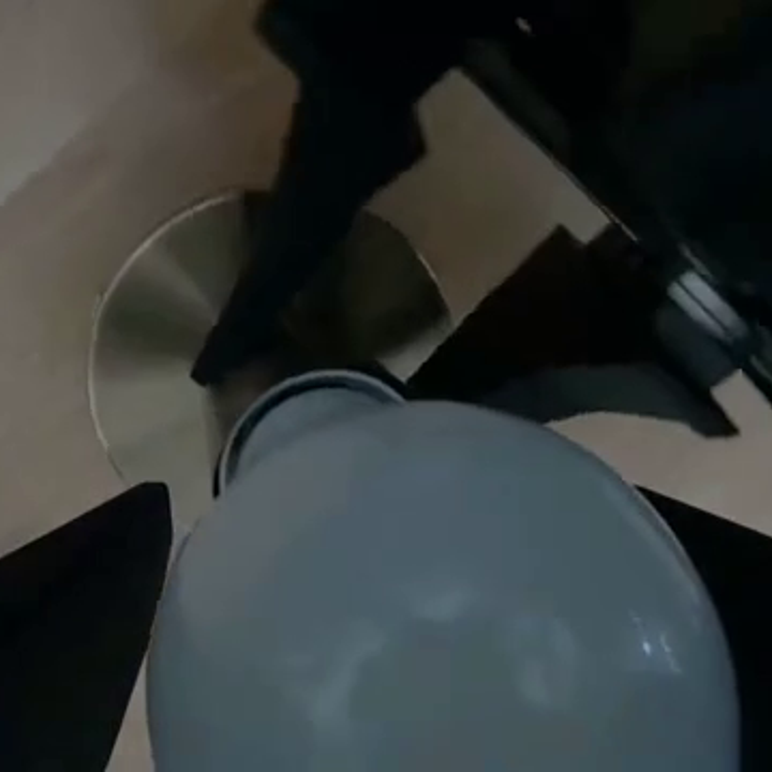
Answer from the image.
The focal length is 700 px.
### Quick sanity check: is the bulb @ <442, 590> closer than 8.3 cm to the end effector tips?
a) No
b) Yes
b)

